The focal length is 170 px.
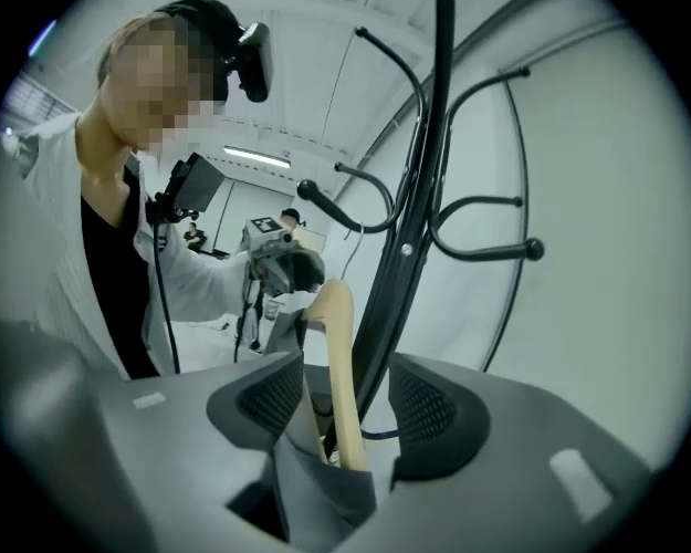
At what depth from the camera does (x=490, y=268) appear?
1.195ft

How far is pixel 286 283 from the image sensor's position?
25.2 cm

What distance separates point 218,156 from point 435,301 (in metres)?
5.02

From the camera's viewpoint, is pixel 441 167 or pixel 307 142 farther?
pixel 307 142

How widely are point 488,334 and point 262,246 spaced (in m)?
0.57

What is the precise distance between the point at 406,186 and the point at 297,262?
8.96 inches

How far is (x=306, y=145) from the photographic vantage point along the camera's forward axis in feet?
6.75

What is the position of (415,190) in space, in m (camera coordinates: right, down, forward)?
(0.076, -0.094, 0.163)

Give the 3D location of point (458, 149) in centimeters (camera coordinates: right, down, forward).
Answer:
(47.7, -53.5, 51.9)

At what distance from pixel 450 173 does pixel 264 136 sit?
2.72 metres

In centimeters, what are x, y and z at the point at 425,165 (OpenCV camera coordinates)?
(8.3, -11.6, 14.5)

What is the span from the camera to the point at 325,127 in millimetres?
1672

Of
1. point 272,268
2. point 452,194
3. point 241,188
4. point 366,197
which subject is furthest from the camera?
point 241,188

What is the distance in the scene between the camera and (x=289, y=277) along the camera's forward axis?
0.26 m

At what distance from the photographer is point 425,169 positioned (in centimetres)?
14.7

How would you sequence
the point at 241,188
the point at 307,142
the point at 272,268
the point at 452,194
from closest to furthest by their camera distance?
the point at 272,268
the point at 452,194
the point at 307,142
the point at 241,188

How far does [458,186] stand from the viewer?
50.8cm

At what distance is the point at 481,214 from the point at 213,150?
15.873 ft

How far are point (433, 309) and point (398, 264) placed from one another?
16.41 inches

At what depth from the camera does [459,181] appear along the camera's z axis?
50.5 cm

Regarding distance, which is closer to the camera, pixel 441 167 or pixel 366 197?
pixel 441 167

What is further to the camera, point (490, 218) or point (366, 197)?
point (366, 197)

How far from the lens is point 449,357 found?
39.3 centimetres
